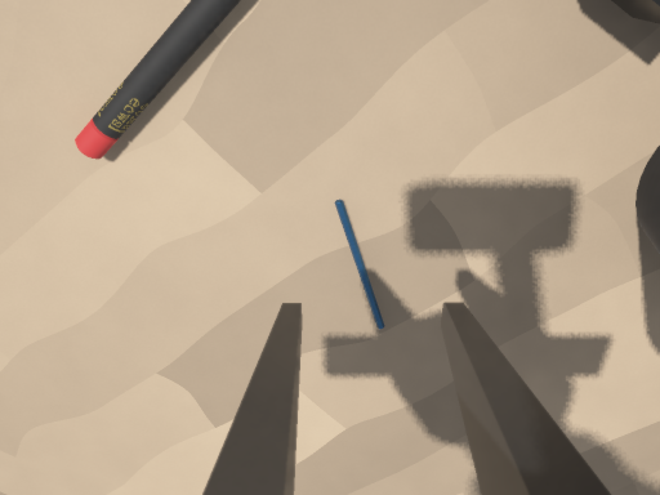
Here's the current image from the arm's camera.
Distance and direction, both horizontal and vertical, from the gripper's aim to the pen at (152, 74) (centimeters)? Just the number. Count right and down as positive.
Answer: (-5.9, -3.7)
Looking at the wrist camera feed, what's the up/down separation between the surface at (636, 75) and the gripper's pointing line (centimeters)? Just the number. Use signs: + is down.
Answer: -3.5
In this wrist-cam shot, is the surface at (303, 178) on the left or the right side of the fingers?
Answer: left
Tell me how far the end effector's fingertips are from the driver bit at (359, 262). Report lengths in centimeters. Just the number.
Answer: 7.4
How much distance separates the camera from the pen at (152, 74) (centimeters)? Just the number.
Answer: 14.3
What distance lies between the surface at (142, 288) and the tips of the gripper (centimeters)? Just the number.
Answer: 11.5
